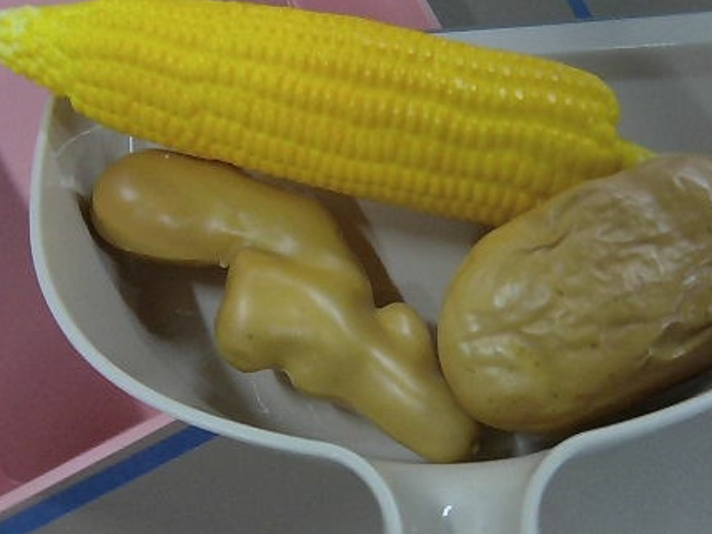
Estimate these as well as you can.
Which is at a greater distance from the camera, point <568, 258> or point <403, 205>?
point <403, 205>

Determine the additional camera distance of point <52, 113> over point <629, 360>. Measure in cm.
4.3

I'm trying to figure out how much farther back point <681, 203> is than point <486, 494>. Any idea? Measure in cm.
2.7

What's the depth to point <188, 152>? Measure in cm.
20.6

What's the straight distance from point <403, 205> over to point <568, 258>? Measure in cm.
5.0

